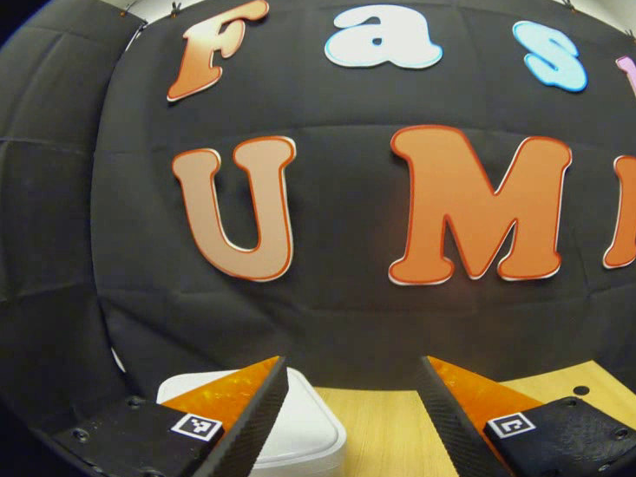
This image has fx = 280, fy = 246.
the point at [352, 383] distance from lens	0.617 m.
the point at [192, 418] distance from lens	0.069 m.
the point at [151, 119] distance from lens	0.587 m.
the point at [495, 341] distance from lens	0.502 m.
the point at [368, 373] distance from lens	0.598 m.
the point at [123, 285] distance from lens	0.598 m.
